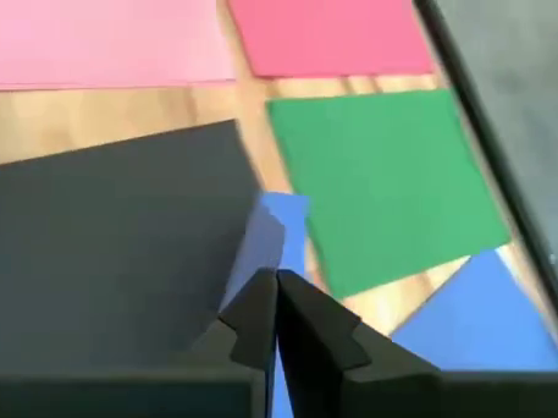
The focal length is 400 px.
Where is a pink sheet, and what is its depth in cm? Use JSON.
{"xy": [309, 37], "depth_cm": 51.1}
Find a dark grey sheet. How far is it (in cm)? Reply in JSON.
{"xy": [56, 256], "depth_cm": 33.0}
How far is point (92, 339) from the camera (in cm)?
32.0
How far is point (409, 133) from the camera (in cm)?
52.0
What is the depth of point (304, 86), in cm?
48.2
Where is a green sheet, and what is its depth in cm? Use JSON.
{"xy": [374, 147], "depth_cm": 49.0}
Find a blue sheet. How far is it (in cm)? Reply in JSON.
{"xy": [478, 330], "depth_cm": 45.7}
